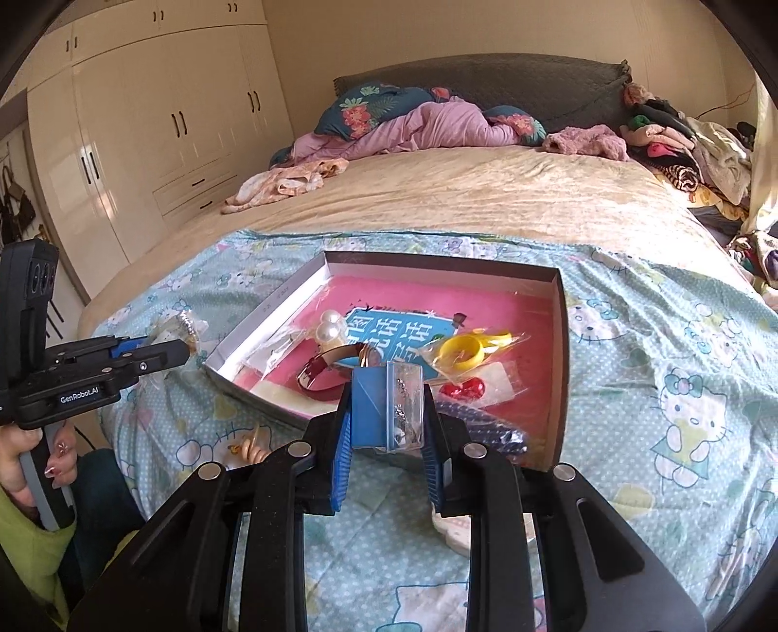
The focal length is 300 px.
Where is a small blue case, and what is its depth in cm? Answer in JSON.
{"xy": [375, 413], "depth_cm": 9.6}
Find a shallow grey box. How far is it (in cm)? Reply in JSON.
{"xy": [559, 341], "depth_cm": 22.0}
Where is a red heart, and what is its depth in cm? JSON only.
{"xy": [462, 389], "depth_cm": 20.2}
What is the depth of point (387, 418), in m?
0.096
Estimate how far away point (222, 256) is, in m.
0.569
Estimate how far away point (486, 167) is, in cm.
80.7
